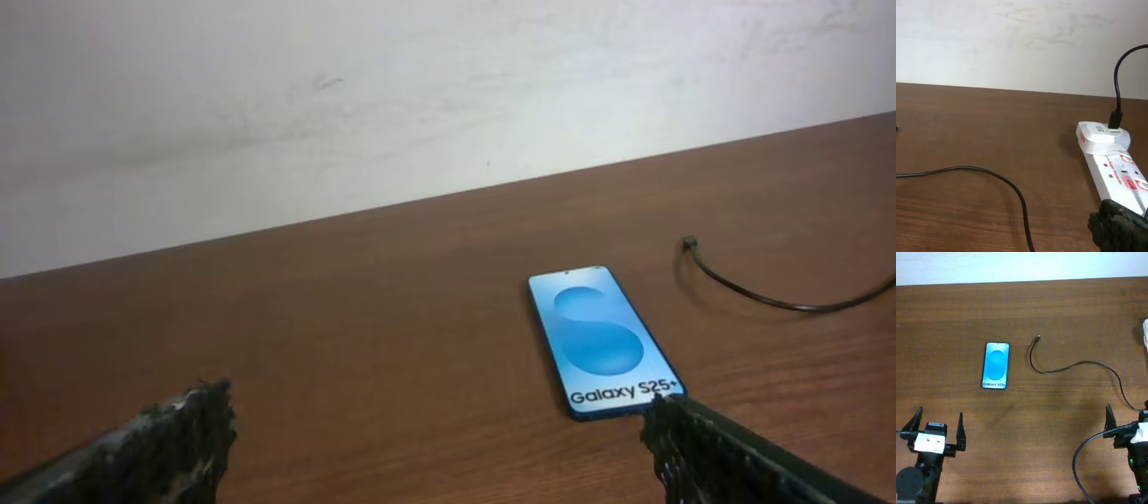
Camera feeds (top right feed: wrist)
What distance lies between the charger at column 960, row 167 and the tips of the gripper?
about 0.258 m
